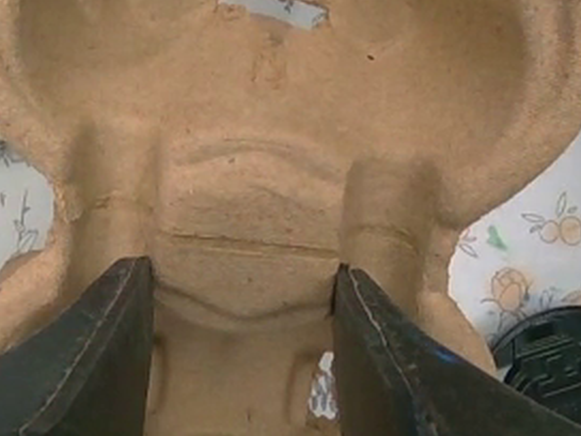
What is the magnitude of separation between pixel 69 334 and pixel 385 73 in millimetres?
75

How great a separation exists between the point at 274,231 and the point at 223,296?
0.048 ft

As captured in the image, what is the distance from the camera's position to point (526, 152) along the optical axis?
13.3cm

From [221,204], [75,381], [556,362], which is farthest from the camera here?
[556,362]

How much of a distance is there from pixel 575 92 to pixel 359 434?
6.1cm

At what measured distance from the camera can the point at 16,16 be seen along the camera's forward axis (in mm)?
124

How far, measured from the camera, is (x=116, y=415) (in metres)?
0.107

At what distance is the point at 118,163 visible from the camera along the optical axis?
0.455ft

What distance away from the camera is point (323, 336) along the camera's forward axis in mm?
153

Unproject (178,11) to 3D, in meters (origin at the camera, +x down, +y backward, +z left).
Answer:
(-0.039, -0.156, 0.021)

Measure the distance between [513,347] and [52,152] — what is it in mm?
283

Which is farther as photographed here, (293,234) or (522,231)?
(522,231)

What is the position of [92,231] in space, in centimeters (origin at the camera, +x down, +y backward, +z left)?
(0.2, -14.1, 3.4)

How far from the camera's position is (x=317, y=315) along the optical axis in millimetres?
146

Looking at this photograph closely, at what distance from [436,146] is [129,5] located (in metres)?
0.061

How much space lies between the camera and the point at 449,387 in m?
0.091

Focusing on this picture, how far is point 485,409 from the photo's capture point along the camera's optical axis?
0.085m

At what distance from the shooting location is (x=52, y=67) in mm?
133

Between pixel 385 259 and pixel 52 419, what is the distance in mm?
77

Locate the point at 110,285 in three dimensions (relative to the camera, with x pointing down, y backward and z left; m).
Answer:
(0.010, -0.129, 0.028)

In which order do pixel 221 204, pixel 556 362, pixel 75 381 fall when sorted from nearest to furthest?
pixel 75 381
pixel 221 204
pixel 556 362

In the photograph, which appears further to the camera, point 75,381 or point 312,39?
point 312,39
